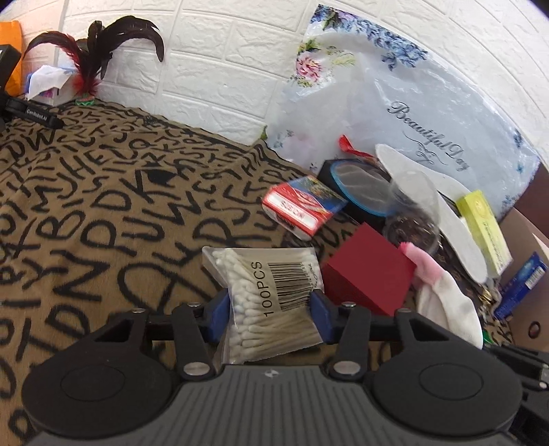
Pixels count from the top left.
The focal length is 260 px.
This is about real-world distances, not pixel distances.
Operator: I'm wondering how far the point at [183, 156] is from the point at [413, 192]. No need to be exact.
Robot: Just about 28 centimetres.
Operator: Work out how far the point at [128, 171] is from the camera's viewpoint. No need to be exact.
Robot: I'd estimate 23 centimetres.
Operator: Where along the depth axis is the point at [183, 156], counting from the camera? No need to be exact.
Robot: I'd estimate 29 centimetres.
Operator: how about the point at [348, 135], is it farther than 20 centimetres from the camera
Robot: Yes
Operator: At what distance from the camera does the point at [83, 139] appear? No need to be exact.
Robot: I'd say 25 centimetres.
Operator: Is the camera closer to the point at [413, 192] than to the point at [97, 298]?
Robot: No
